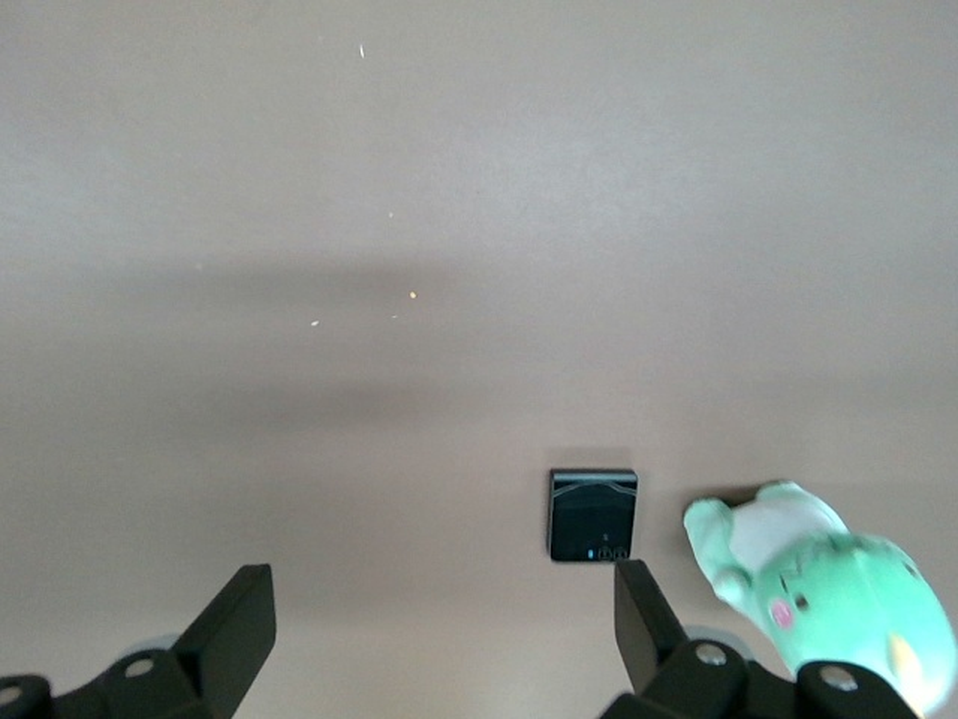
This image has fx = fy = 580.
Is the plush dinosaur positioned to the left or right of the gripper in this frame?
right

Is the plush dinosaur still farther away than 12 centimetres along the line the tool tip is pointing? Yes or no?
yes

